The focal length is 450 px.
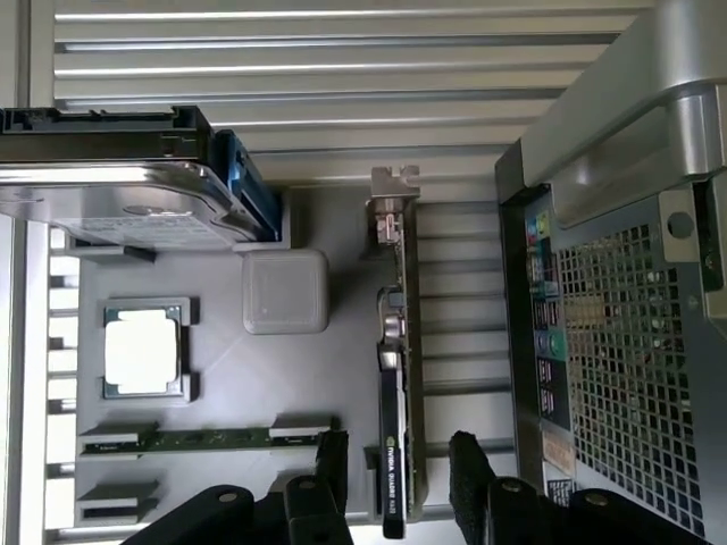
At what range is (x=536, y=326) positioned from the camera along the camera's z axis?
0.28 meters

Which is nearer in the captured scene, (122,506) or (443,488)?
(122,506)

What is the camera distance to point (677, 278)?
0.15 meters

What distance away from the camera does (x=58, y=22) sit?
309mm

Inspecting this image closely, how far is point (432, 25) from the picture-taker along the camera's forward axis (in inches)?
12.41

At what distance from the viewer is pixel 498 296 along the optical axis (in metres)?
0.30

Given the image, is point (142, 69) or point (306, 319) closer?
point (306, 319)

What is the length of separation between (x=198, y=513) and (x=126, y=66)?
32.1 centimetres

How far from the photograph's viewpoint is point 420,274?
299mm

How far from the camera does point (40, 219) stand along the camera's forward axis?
0.627 feet

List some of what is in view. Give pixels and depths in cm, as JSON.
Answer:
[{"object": "memory stick", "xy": [205, 438], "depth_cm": 26.6}, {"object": "gpu", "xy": [398, 374], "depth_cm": 21.2}, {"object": "grey parts holder", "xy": [340, 250], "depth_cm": 29.4}, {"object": "square silver chip", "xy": [143, 349], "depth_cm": 26.8}, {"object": "grey block", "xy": [285, 292], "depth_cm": 14.9}]

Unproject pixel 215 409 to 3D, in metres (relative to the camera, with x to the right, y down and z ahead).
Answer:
(-0.093, 0.083, 0.281)

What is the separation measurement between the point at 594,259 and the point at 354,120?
0.591ft

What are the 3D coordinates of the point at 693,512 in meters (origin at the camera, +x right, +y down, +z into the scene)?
(0.114, 0.081, 0.153)

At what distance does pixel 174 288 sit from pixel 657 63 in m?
0.27

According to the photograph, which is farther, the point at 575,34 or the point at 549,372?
the point at 575,34

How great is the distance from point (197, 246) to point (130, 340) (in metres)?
0.07

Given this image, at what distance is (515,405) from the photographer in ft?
0.91
